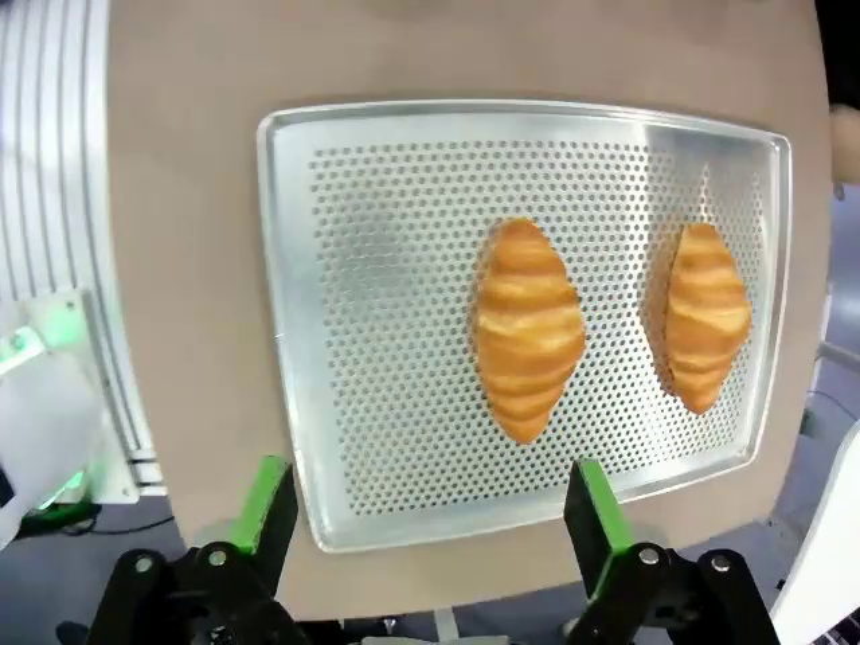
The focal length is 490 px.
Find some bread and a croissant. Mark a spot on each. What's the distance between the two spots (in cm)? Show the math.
Bread: at (708, 312), depth ≈ 29.4 cm
Croissant: at (530, 329), depth ≈ 27.4 cm
Difference across the image ≈ 13.3 cm
Depth difference = 29.4 − 27.4 = 2.0 cm
Straight-line distance = √(difference across the image² + depth difference²) = √(13.3² + 2.0²) = 13.4 cm
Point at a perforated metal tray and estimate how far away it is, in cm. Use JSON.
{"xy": [383, 195], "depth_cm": 28.6}
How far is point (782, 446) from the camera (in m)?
0.41
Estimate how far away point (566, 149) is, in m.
0.29
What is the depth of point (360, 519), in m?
0.34
